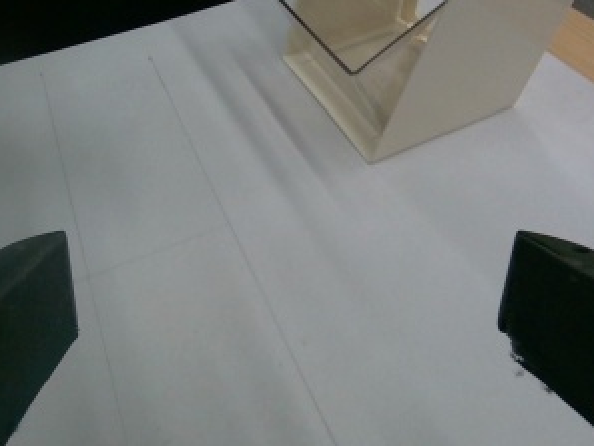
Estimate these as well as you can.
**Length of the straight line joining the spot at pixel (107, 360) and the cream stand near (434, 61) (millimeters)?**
My estimate is 245 mm.

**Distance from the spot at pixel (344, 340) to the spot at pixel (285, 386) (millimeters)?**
I'd say 39 mm.

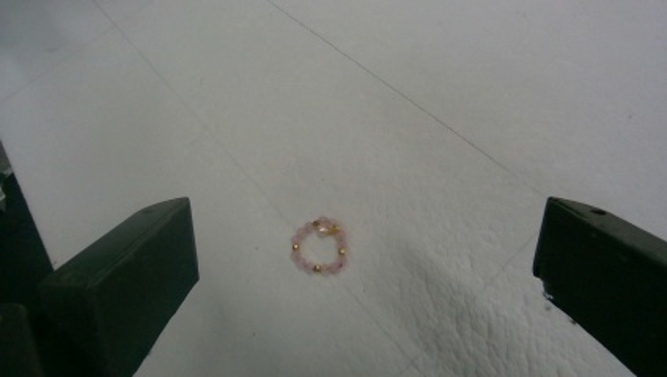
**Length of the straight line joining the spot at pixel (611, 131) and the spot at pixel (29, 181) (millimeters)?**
My estimate is 322 mm.

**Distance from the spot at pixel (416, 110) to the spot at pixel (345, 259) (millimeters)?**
I'd say 87 mm.

